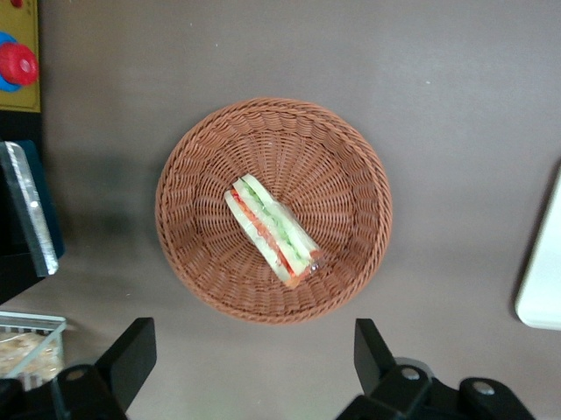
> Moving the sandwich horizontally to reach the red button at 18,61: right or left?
Left
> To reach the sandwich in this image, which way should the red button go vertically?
Down
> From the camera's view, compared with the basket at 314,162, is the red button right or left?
Left
